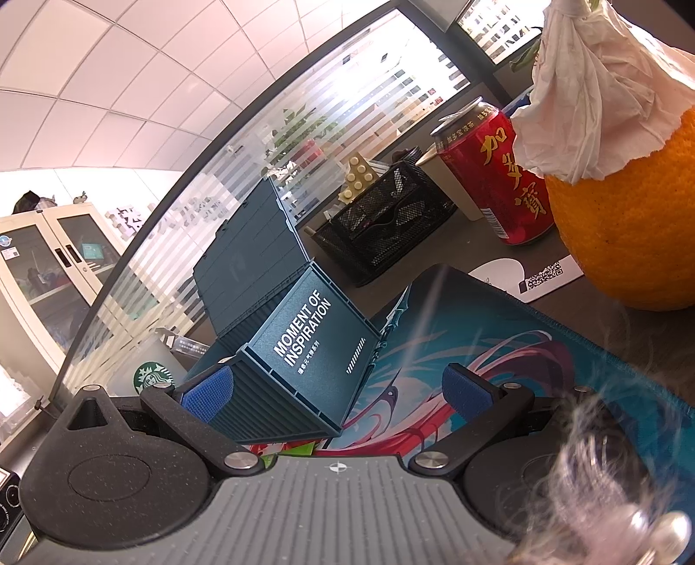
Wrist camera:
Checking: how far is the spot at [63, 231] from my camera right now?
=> approx. 111.0 cm
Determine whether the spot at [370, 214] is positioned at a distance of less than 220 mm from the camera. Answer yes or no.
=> no
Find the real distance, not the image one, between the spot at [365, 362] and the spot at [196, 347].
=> approx. 38.6 cm
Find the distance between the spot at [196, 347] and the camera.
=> approx. 54.1 cm
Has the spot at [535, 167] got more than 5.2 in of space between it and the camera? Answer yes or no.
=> no
